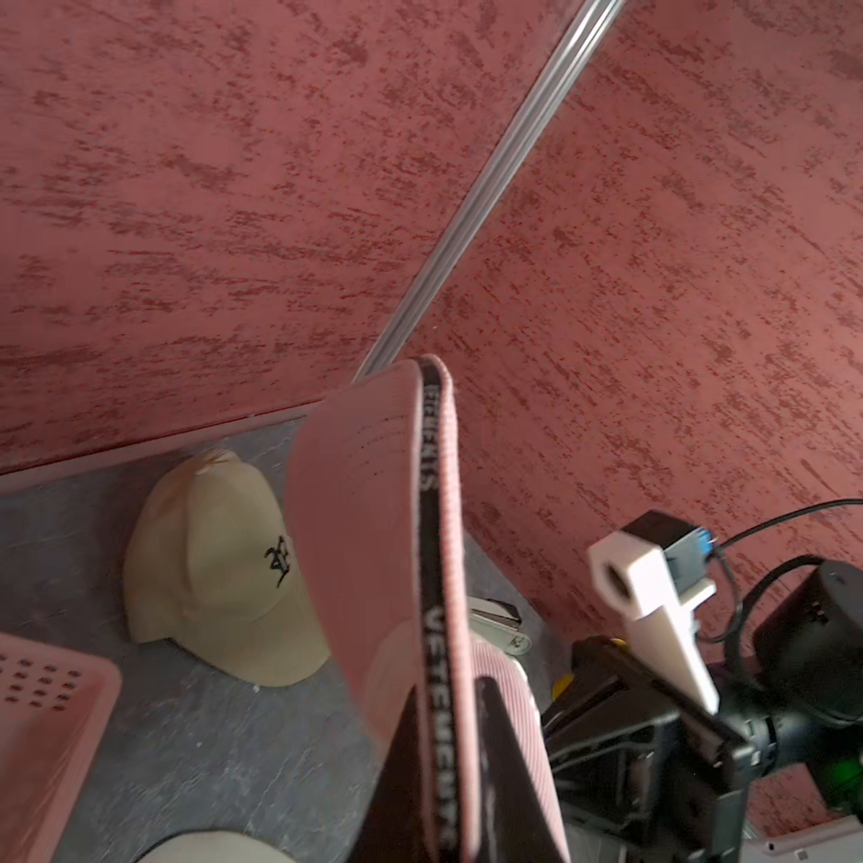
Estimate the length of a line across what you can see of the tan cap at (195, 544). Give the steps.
Real size ≈ 20.2 cm
Edge pixels: (170, 471), (243, 679)
Apparent size = √((243 - 170)² + (679 - 471)²) = 220 px
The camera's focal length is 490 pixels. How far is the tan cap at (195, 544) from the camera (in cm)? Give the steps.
Depth = focal length · real size / apparent size = 490 · 20.2 / 220 = 45.0 cm
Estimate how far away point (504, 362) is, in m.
0.826
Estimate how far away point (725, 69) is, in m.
0.627
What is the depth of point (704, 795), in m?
0.218
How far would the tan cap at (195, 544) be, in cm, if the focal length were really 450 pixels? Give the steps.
Depth = focal length · real size / apparent size = 450 · 20.2 / 220 = 41.3 cm
